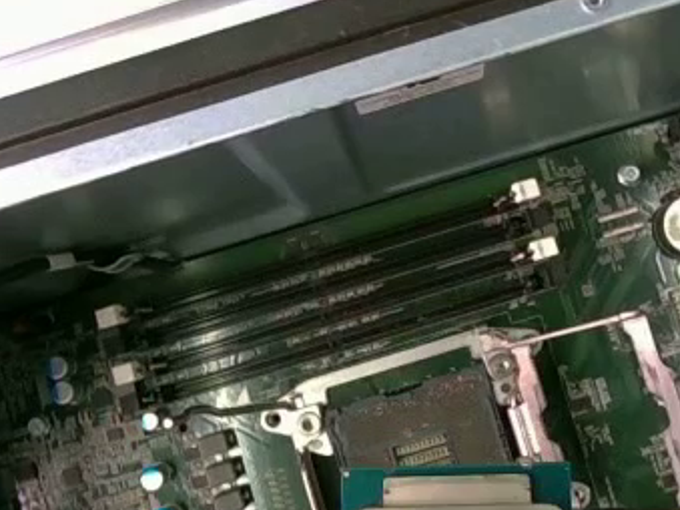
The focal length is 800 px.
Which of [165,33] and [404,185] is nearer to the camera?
[404,185]

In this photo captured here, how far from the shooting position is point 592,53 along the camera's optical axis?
0.508 feet

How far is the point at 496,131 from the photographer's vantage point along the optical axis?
0.714 feet

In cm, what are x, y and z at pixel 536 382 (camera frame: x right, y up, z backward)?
(6.7, -4.4, -26.5)

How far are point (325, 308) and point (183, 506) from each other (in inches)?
3.37

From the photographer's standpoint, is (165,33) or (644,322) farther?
(165,33)

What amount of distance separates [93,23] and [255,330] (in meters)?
0.14

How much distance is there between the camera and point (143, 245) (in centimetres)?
26.1

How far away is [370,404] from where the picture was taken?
0.28 metres

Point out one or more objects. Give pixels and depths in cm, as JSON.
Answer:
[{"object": "cpu cover", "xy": [674, 426], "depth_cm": 26.5}]

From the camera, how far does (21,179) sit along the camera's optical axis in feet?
0.47

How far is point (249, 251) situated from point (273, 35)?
0.506 feet

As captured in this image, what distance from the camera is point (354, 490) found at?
0.15 meters

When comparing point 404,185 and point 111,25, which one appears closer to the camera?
point 404,185

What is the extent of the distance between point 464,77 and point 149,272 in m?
0.17

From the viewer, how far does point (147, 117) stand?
0.466 ft

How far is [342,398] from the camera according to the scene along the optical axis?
0.28m

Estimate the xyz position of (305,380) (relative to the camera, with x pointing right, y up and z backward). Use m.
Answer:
(-0.012, -0.044, -0.281)
